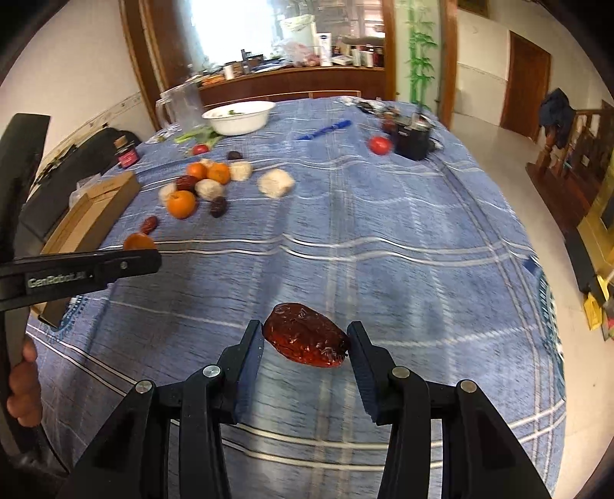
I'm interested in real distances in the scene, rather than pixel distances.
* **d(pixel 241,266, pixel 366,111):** 47.1 cm.
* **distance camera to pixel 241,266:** 20.4 cm.
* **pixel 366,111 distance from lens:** 44.3 cm.
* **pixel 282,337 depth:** 10.6 cm.
